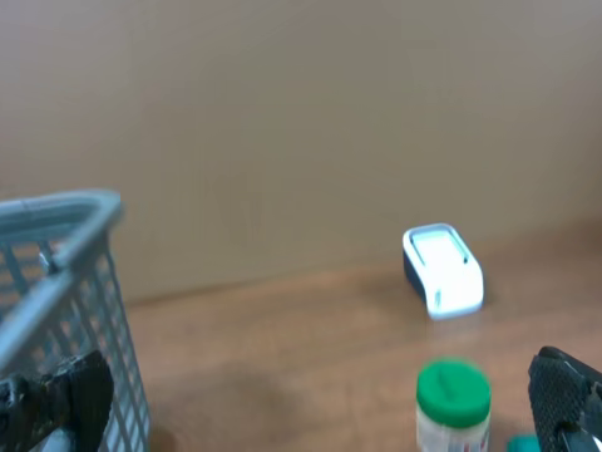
Q1. I want to know how far the point at (105, 141) is from the point at (455, 152). Answer in centimeters. Reply in plain English.
A1. Estimated: 56.4 cm.

Q2. I want to know how far the point at (291, 333) is from the point at (430, 288). Answer in centimeters. Reply in plain English.
A2. Estimated: 21.2 cm.

Q3. I want to know how far the point at (33, 245) is from the point at (475, 417). Answer in centimeters. Reply in plain English.
A3. Estimated: 43.7 cm.

Q4. which one closer to camera, the point at (105, 141) or the point at (475, 417)? Reply in plain English.
A4. The point at (475, 417) is closer.

